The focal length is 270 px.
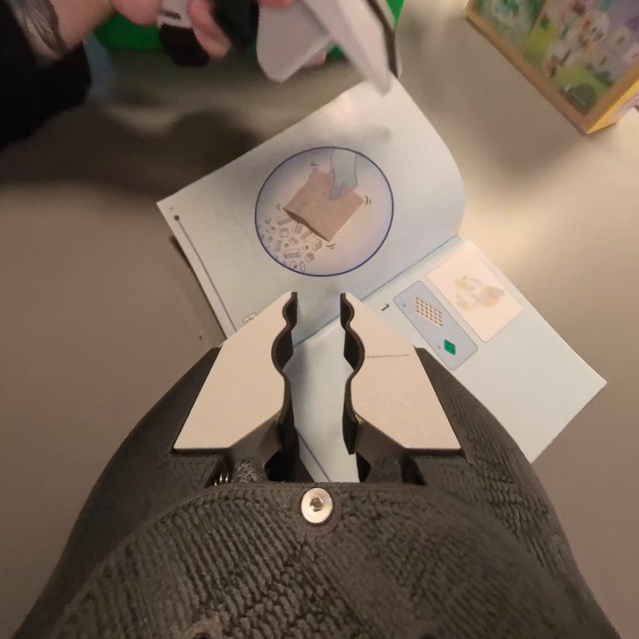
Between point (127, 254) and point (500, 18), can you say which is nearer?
point (127, 254)

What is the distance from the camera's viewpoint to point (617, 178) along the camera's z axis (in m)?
0.22

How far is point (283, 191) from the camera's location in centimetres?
18.3

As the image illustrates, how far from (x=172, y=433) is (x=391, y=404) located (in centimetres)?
5.7

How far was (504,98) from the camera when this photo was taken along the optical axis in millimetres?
250

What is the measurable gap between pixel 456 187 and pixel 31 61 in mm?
301

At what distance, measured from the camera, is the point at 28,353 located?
0.15 metres

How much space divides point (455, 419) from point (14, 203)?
290 millimetres

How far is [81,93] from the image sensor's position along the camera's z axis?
22.8 centimetres

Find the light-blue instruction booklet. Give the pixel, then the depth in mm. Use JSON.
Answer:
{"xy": [346, 180], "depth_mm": 179}

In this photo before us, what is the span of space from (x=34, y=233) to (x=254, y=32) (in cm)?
18.6

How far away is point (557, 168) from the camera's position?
22.3 centimetres

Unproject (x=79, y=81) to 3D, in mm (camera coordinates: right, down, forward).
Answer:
(-202, -201, 226)

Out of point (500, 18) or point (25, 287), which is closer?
point (25, 287)

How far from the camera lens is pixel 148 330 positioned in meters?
0.16

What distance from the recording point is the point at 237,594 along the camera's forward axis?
0.04 metres

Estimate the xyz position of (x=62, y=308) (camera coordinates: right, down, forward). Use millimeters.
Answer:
(-155, -7, 162)

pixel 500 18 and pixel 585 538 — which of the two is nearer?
pixel 585 538
